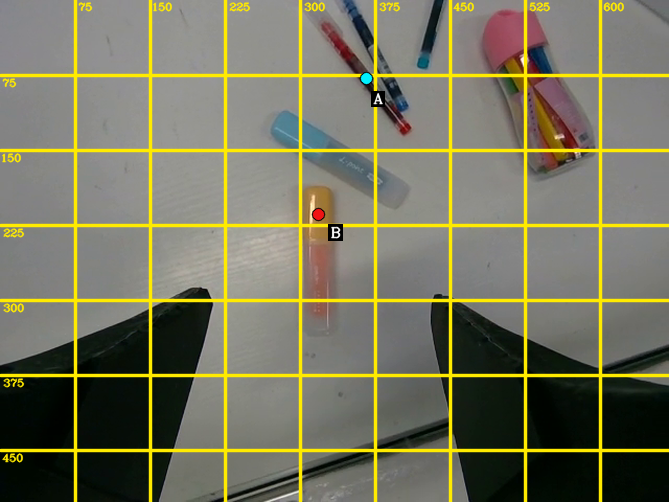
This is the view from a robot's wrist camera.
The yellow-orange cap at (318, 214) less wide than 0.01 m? no
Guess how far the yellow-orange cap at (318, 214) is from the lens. Roughly 0.318 m.
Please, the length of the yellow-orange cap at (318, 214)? I'd say 0.041 m.
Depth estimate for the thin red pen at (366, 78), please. Roughly 0.331 m.
